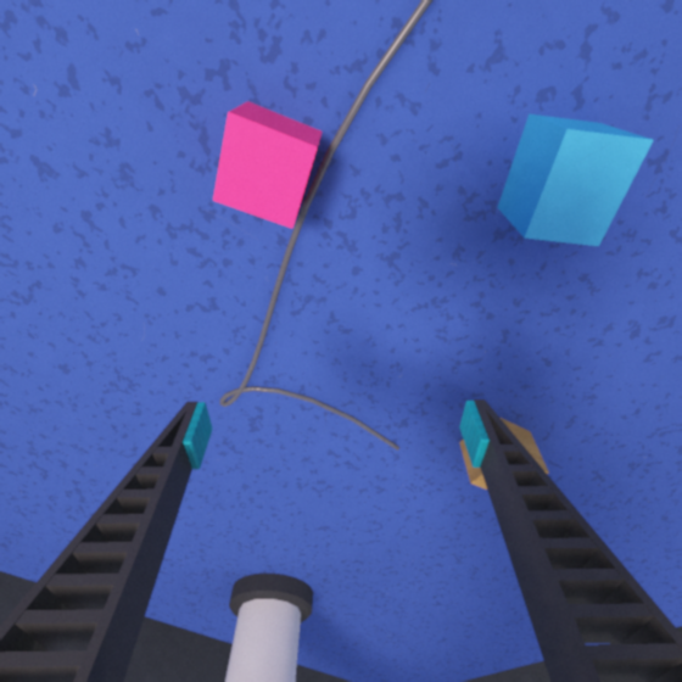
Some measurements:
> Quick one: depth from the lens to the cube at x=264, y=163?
15.2 cm
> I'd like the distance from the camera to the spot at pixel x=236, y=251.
20.9 cm
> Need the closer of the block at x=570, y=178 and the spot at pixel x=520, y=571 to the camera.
the spot at pixel x=520, y=571
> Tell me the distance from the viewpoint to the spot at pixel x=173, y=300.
22.8 cm
